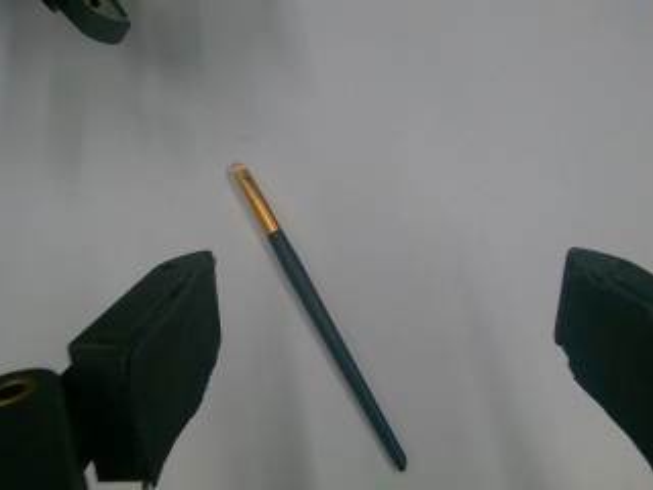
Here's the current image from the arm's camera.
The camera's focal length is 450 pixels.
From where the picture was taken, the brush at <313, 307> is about 18.8 cm away.
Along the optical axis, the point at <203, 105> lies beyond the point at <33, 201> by 4.0 cm.
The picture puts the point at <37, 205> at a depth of 18.9 cm.
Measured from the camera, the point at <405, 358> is 18.9 cm away.
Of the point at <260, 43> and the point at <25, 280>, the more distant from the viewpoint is the point at <260, 43>.
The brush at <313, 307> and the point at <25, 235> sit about 11.9 cm from each other.
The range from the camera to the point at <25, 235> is 18.3 cm.
